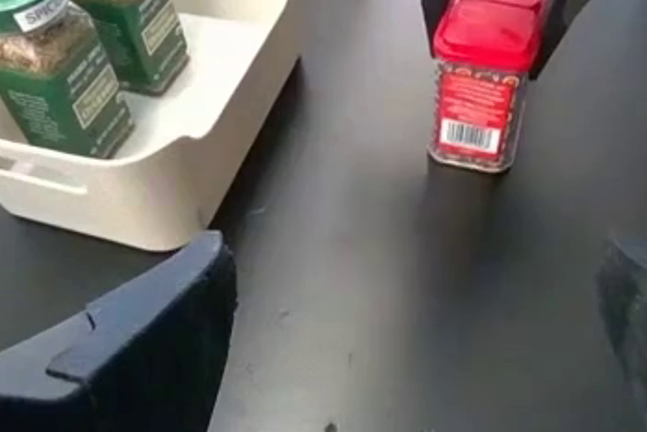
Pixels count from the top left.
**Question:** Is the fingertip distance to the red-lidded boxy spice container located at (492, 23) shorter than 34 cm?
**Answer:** yes

